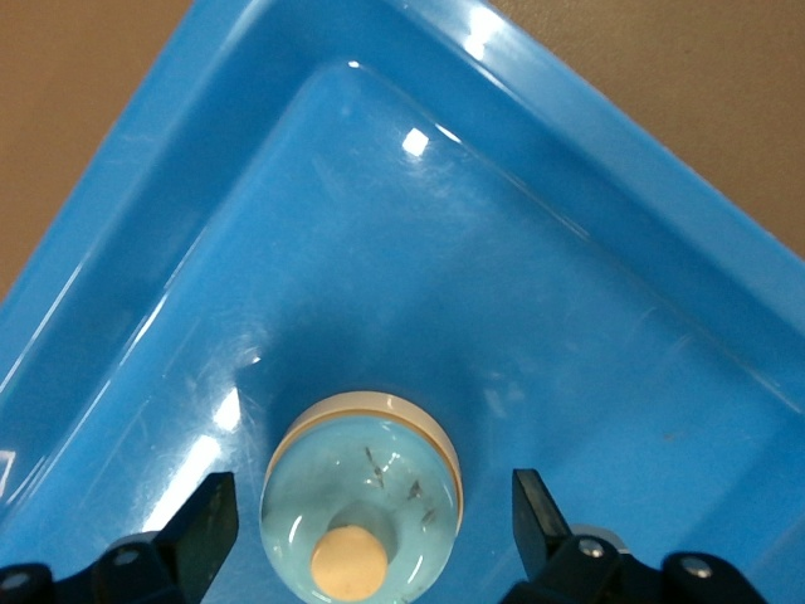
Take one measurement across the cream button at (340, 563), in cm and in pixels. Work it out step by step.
Actual span: about 1.9 cm
Edges: (311, 563), (386, 563)
Apparent span = 386 - 311 = 75 px
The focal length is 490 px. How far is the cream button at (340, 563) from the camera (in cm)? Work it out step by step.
Depth = focal length * actual span / apparent span = 490 * 1.9 / 75 = 12.4 cm
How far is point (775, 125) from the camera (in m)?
0.152
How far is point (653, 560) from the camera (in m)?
0.170
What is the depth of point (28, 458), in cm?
15.6
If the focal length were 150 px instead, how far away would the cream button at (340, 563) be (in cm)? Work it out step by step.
Depth = focal length * actual span / apparent span = 150 * 1.9 / 75 = 3.8 cm
